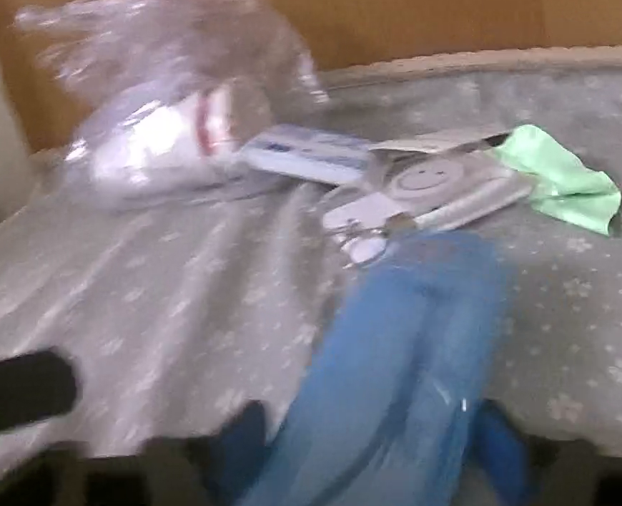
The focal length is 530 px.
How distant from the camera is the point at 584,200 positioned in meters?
0.24

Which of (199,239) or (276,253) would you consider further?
(199,239)

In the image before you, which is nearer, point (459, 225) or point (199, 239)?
point (459, 225)

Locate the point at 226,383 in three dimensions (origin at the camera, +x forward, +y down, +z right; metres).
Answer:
(0.209, 0.053, -0.035)

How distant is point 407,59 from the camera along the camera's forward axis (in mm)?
430

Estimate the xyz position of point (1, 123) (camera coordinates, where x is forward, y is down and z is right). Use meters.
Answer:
(0.554, -0.161, -0.382)

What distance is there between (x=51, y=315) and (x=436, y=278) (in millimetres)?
252

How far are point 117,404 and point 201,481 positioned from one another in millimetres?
156

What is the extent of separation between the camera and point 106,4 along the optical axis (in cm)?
42.3

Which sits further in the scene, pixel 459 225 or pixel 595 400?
pixel 459 225

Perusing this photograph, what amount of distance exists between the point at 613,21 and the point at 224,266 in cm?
36.9

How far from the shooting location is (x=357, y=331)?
0.15m

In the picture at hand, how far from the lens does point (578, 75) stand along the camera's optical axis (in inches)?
15.40

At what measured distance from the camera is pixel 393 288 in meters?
0.16

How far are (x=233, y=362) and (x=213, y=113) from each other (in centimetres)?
22.2

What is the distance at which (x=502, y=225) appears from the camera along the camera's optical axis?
10.23 inches

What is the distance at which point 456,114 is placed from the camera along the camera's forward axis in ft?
1.40

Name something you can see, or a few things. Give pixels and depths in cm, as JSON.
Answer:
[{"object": "flat blue-white packet", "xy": [309, 154], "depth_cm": 34.8}, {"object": "green cloth", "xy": [560, 175], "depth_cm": 25.6}, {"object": "white roll", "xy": [166, 129], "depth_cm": 38.7}, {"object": "blue soft pack", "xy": [410, 372], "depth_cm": 13.2}]
